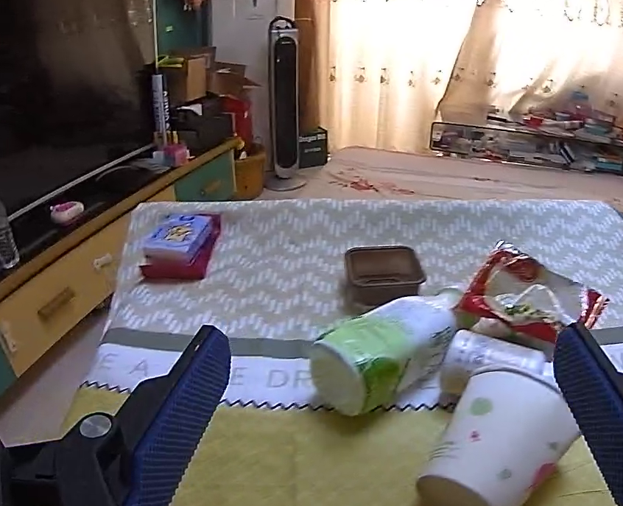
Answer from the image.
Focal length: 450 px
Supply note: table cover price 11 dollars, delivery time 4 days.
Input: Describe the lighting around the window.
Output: Bright daylight, somewhat overexposed
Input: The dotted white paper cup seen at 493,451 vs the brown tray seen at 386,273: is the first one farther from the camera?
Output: No
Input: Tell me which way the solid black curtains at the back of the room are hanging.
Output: The curtains at the back aren't black; they are a light cream or beige color.
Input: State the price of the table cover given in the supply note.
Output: The table cover's price is 11 dollars.
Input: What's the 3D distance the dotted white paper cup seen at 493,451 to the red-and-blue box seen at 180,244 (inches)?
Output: 14.2 in
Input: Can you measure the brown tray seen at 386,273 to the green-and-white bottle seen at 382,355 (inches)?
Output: 5.6 in
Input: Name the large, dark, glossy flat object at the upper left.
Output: A television screen
